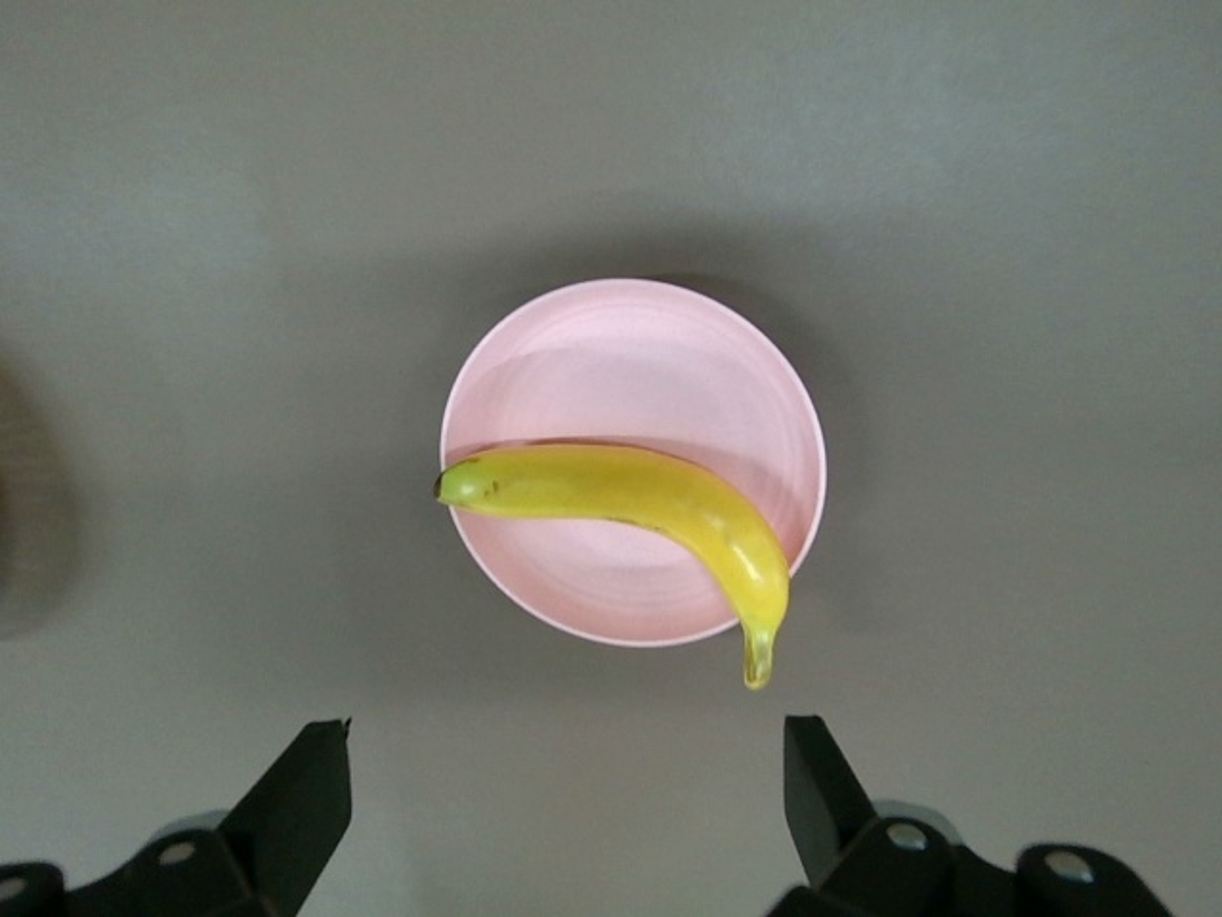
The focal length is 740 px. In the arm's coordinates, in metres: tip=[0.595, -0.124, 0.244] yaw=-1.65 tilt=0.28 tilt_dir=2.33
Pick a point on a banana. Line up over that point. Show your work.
Banana: pixel (634, 486)
Where the gripper would land: (675, 434)
Gap right in the picture ≈ -0.017 m
Gap up in the picture ≈ -0.018 m
Picture right, in the arm's axes = (cos(yaw), sin(yaw)) = (cos(-1.65), sin(-1.65)) = (-0.079, -0.997)
Picture up, in the arm's axes = (-sin(yaw), cos(yaw)) = (0.997, -0.079)
Move = gap right * picture right + gap up * picture up = -0.017 * (-0.079, -0.997) + (-0.018) * (0.997, -0.079) = (-0.017, 0.018) m
Target = tip + move = (0.595, -0.124) + (-0.017, 0.018) = (0.578, -0.106) m
Length of the move = sqrt((-0.017)^2 + 0.018^2) = 0.025 m
Lined up to begin with (within 0.02 m)? 0.025 >= 0.02, so no
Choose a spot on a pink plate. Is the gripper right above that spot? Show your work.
Pink plate: pixel (608, 362)
Where the gripper would land: (675, 434)
Gap right in the picture ≈ -0.035 m
Gap up in the picture ≈ 0.036 m
Picture right, in the arm's axes = (cos(yaw), sin(yaw)) = (cos(-1.65), sin(-1.65)) = (-0.079, -0.997)
Picture up, in the arm's axes = (-sin(yaw), cos(yaw)) = (0.997, -0.079)
Move = gap right * picture right + gap up * picture up = -0.035 * (-0.079, -0.997) + 0.036 * (0.997, -0.079) = (0.039, 0.032) m
Target = tip + move = (0.595, -0.124) + (0.039, 0.032) = (0.634, -0.092) m
Length of the move = sqrt(0.039^2 + 0.032^2) = 0.050 m
Lined up (within 0.02 m)? 0.050 >= 0.02, so no
